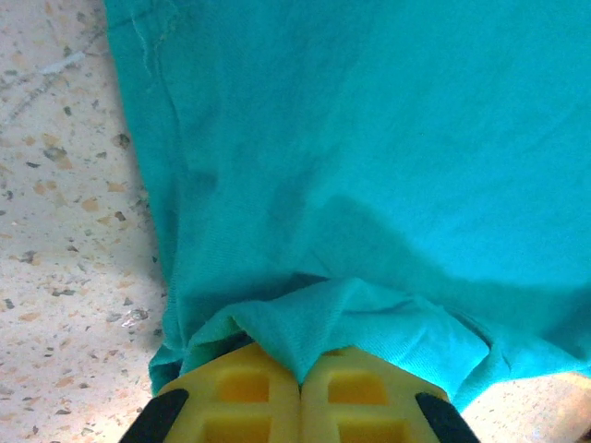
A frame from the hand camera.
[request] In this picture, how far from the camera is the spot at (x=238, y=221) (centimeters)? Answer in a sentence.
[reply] Looking through the camera, the spot at (x=238, y=221) is about 9.9 centimeters away.
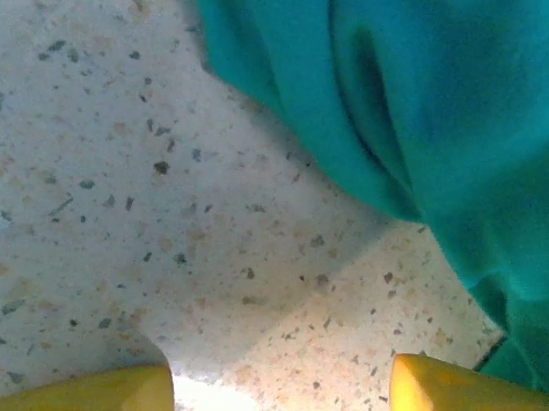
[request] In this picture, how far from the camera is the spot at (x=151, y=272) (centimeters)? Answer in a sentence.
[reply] Looking through the camera, the spot at (x=151, y=272) is about 7.9 centimeters away.
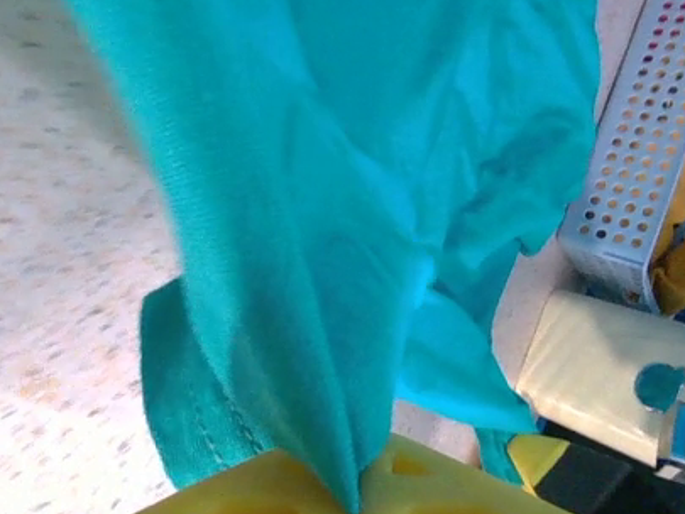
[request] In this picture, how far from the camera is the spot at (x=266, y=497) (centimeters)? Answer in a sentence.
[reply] Looking through the camera, the spot at (x=266, y=497) is about 7.2 centimeters away.
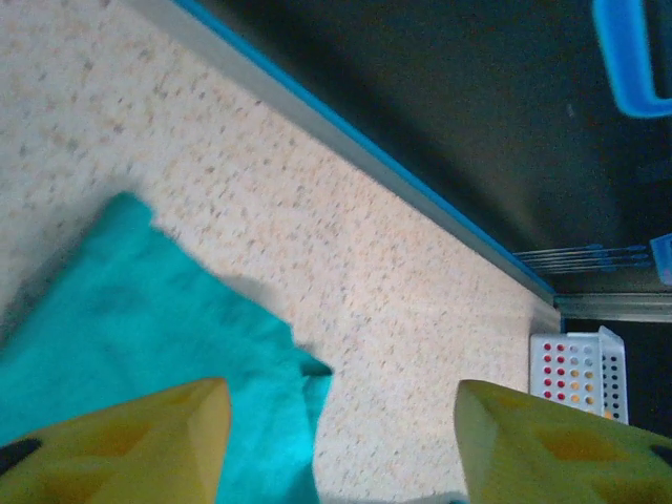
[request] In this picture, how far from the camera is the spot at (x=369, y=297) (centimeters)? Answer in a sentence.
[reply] Looking through the camera, the spot at (x=369, y=297) is about 27.6 centimeters away.
